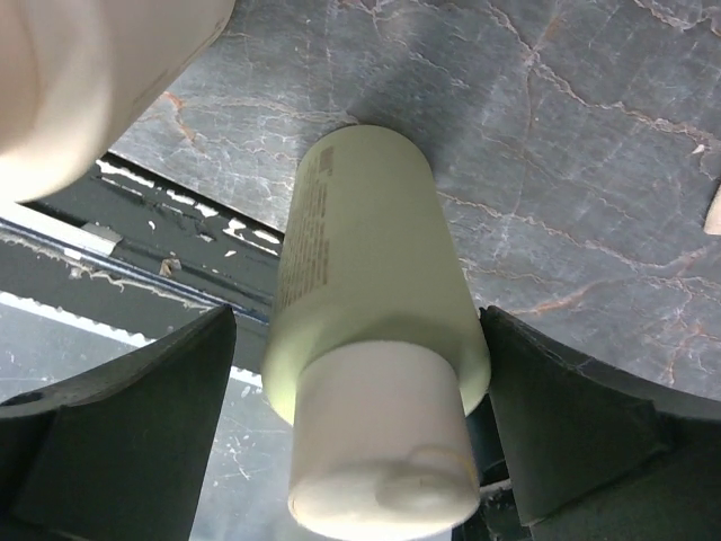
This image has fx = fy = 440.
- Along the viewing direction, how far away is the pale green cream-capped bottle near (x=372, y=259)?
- 128 mm.
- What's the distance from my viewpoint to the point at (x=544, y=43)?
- 183 mm.
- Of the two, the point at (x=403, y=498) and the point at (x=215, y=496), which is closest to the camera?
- The point at (x=403, y=498).
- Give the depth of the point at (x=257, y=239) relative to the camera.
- 243 mm.
